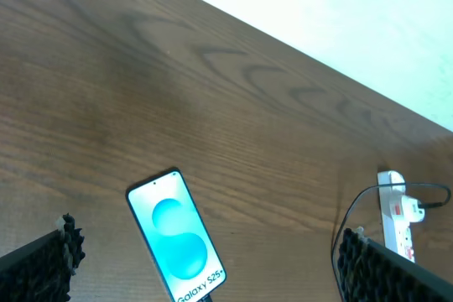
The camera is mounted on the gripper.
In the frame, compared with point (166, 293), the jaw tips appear higher.
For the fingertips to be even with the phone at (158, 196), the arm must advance 20.2 cm.
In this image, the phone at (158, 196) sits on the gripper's left.
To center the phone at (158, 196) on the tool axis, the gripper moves 6.5 cm left and 12.3 cm down.
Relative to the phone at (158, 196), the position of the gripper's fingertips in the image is lower.
